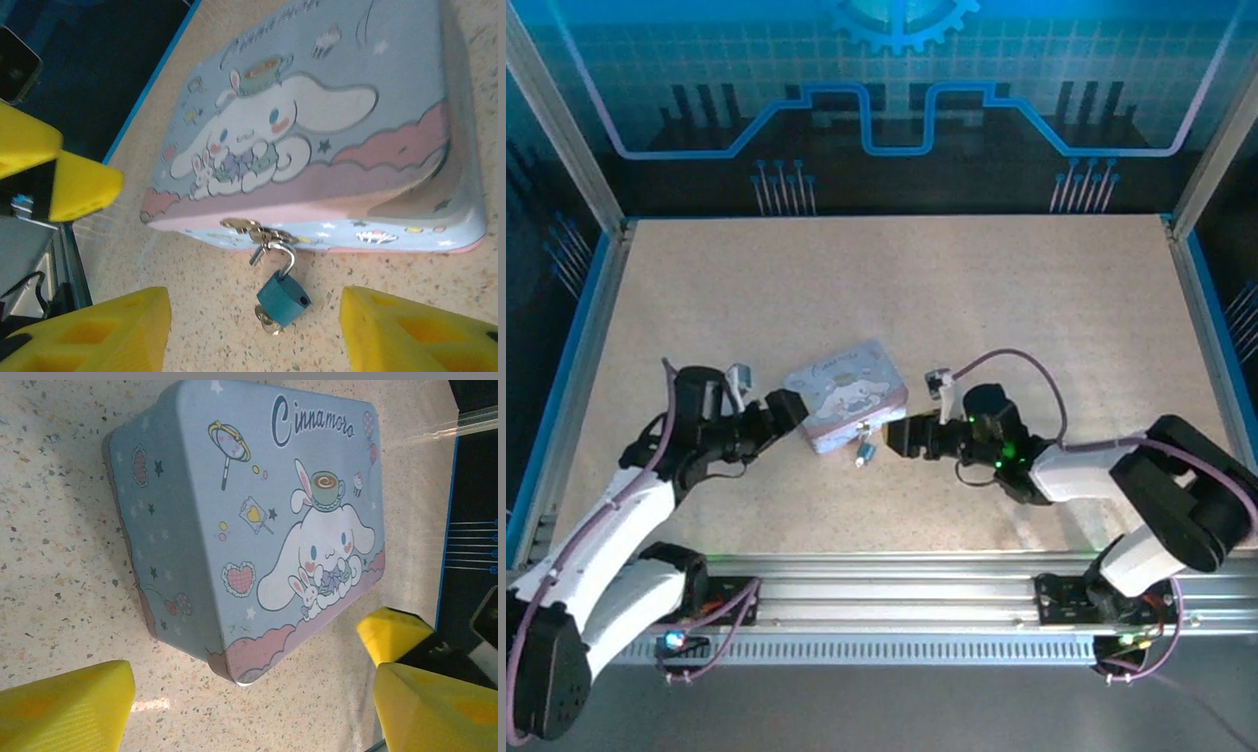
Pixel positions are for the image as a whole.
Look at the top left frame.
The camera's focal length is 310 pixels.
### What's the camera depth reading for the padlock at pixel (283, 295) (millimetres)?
158

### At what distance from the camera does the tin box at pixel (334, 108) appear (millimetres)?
114

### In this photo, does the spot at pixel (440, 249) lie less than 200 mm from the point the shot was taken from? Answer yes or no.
Yes

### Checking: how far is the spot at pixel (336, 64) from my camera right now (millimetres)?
123

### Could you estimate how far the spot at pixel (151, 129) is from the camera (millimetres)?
473

